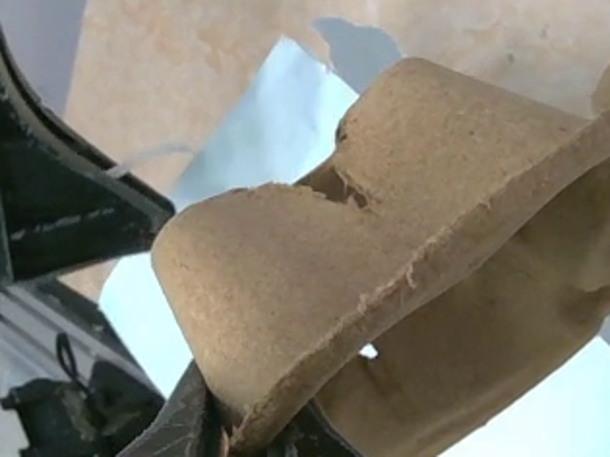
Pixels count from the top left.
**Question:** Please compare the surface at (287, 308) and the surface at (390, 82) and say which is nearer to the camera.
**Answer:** The surface at (287, 308).

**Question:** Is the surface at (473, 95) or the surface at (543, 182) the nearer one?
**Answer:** The surface at (543, 182).

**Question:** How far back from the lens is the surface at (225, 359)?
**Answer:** 11.5 cm.

